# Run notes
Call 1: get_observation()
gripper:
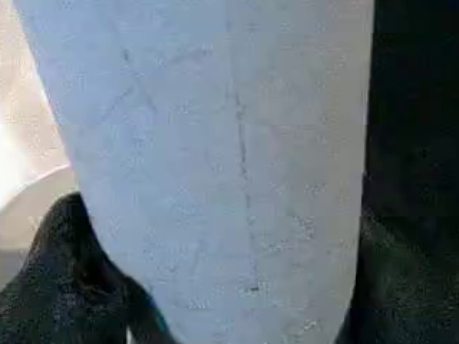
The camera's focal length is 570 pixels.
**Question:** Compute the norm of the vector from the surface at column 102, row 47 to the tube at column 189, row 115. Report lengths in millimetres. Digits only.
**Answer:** 12

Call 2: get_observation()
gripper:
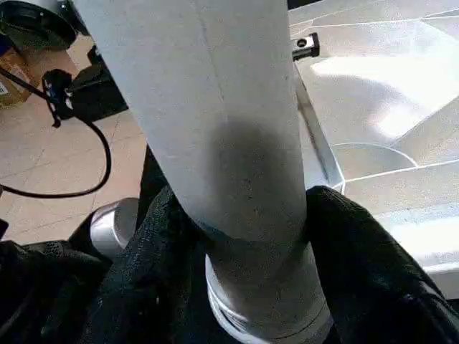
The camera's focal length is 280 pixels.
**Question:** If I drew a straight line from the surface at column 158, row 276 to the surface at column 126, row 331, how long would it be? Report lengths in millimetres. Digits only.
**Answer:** 13

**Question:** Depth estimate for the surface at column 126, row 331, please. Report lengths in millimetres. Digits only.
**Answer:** 58

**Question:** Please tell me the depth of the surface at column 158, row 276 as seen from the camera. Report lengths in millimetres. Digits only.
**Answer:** 66

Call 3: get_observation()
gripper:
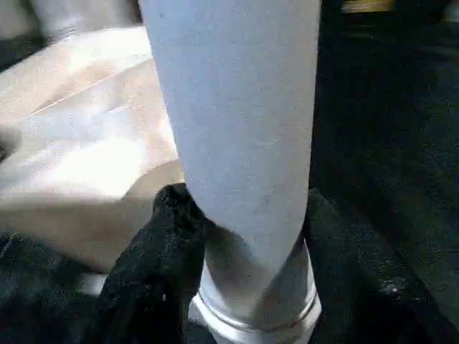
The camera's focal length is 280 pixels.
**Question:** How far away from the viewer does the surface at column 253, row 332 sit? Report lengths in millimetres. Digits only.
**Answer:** 85

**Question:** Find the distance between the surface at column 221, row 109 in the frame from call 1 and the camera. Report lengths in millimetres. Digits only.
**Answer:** 60

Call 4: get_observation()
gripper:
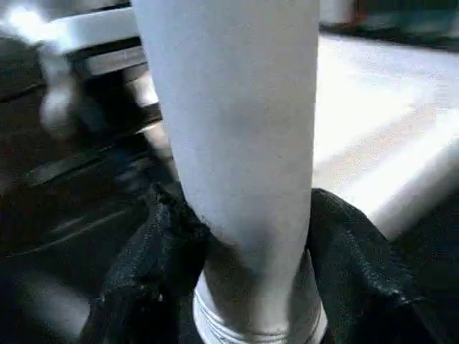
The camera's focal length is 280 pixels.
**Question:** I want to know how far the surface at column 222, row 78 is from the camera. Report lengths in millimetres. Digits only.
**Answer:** 55

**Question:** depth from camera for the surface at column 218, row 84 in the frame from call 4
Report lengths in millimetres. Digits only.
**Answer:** 55

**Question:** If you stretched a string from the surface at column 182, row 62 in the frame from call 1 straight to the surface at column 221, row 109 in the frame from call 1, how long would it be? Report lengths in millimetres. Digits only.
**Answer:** 7

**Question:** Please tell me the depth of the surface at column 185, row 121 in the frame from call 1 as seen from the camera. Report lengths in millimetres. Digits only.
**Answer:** 61

